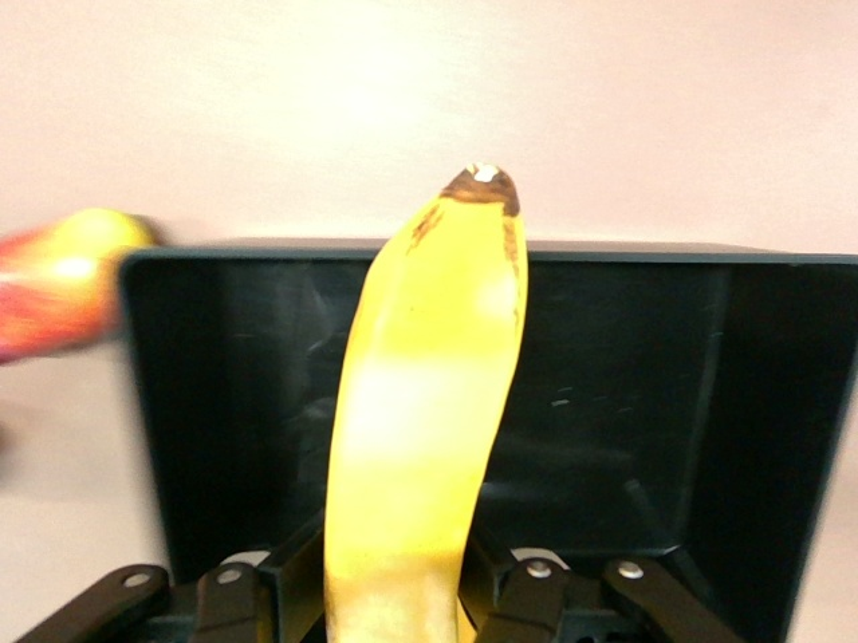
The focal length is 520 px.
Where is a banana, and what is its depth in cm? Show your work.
Pixel: (422, 429)
Edge pixels: (340, 389), (499, 423)
Apparent size = sqrt((499 - 340)**2 + (423 - 389)**2) = 163 px
Physical size ~ 3.4 cm
Distance = focal length * physical size / apparent size = 520 * 3.4 / 163 = 10.8 cm
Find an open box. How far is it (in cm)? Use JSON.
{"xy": [644, 403], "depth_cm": 33.3}
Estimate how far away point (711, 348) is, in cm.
32.0
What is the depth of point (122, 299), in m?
0.215
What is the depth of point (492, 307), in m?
0.102
